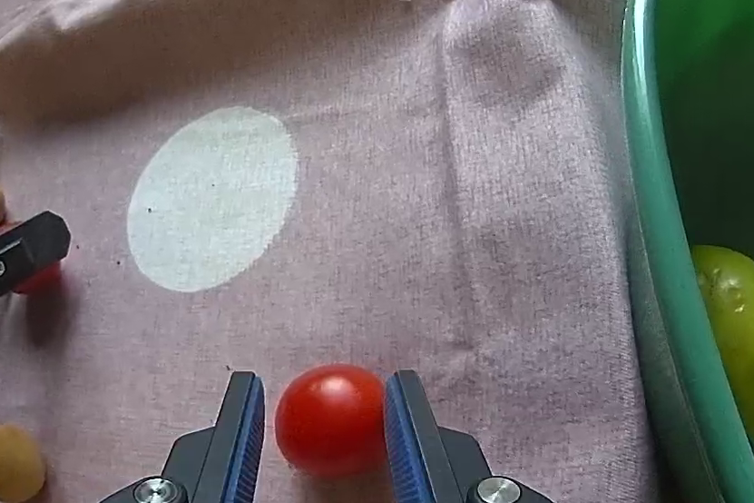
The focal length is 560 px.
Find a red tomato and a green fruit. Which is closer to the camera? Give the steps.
Red tomato: pixel (332, 409), depth ≈ 11.7 cm
Green fruit: pixel (750, 319), depth ≈ 9.2 cm
Depths: 9.2 < 11.7
Answer: green fruit
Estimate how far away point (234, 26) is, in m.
0.200
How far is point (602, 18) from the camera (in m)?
0.137
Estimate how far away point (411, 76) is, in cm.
17.2
